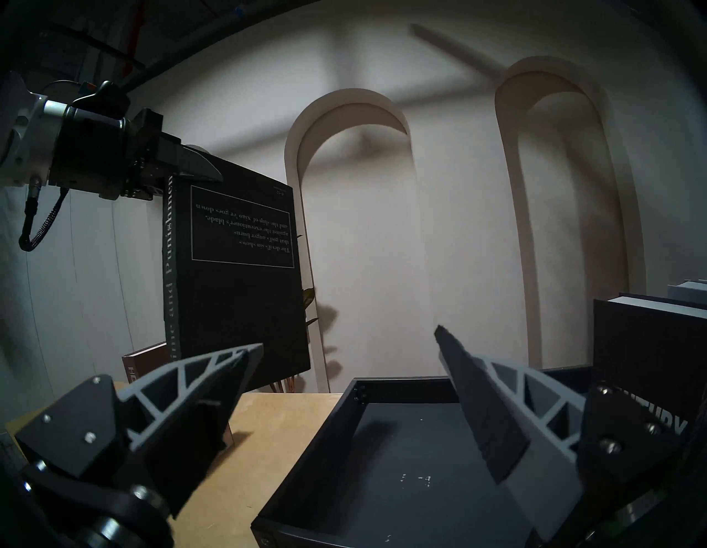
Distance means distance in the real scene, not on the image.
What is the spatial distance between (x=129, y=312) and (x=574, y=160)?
3.496 metres

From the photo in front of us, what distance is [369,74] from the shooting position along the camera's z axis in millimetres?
1510

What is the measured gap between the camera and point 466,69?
1.376 metres

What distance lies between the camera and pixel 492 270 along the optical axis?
1.433 meters

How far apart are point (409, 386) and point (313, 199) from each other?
5.156 ft

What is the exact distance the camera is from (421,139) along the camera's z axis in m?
1.473

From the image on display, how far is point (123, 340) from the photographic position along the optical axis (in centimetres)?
202.2

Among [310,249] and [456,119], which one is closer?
[456,119]

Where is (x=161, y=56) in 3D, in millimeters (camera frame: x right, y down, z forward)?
(-1606, -1868, 1809)

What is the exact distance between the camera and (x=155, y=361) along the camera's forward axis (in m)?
0.428

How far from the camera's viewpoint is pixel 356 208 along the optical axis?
178.1cm

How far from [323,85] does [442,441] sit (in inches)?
74.93

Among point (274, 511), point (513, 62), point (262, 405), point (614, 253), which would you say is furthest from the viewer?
point (614, 253)

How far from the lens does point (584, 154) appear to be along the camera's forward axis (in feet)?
4.619

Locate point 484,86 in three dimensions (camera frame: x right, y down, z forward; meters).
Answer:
(0.768, -1.076, 1.361)

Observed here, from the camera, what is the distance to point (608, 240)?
55.53 inches

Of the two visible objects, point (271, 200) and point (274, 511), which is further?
point (271, 200)

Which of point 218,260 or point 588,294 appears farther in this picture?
point 588,294

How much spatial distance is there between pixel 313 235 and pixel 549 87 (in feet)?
6.109

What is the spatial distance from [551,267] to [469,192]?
2.325 ft

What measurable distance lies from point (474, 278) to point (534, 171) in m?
0.785

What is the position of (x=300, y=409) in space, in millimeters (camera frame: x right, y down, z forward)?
(-134, 360, 700)

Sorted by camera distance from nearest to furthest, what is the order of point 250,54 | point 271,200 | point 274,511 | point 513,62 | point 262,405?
point 274,511, point 271,200, point 262,405, point 513,62, point 250,54
